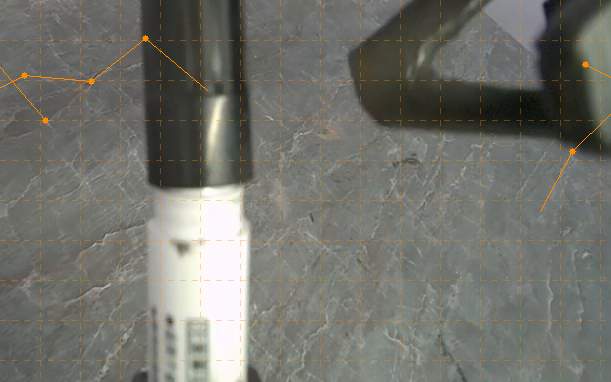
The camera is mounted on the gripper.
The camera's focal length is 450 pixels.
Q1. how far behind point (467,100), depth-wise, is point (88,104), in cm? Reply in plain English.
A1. Close to 15.6 centimeters.

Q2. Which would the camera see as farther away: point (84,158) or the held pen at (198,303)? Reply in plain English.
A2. Probably point (84,158).

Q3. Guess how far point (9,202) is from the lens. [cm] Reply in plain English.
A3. Roughly 21.1 centimeters from the viewpoint.

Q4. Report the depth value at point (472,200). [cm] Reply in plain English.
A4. Roughly 37.8 centimeters from the viewpoint.

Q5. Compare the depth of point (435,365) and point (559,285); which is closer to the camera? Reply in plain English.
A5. Looks like point (435,365).

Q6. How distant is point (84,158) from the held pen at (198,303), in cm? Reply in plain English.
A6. Approximately 22.1 centimeters.

